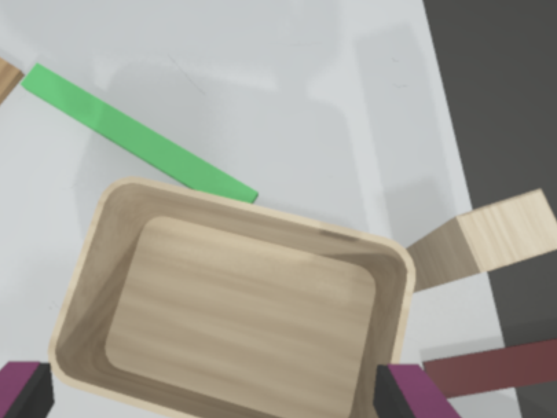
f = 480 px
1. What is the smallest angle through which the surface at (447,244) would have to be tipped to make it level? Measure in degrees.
around 90 degrees
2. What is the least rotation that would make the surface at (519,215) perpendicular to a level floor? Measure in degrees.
around 90 degrees
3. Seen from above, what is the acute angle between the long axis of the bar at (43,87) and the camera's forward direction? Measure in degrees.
around 62 degrees
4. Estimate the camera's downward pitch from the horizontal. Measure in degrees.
around 75 degrees
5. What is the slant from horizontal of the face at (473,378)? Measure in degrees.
around 0 degrees
